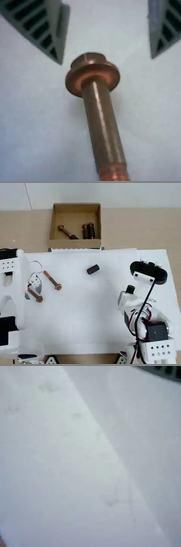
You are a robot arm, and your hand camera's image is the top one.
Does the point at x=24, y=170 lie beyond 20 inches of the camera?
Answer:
no
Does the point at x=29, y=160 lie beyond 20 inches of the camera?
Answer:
no
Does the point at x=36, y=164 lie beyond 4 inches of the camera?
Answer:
yes
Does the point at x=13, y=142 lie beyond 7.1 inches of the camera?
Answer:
yes
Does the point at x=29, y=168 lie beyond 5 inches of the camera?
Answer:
yes
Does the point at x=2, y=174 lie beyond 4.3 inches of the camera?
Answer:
yes
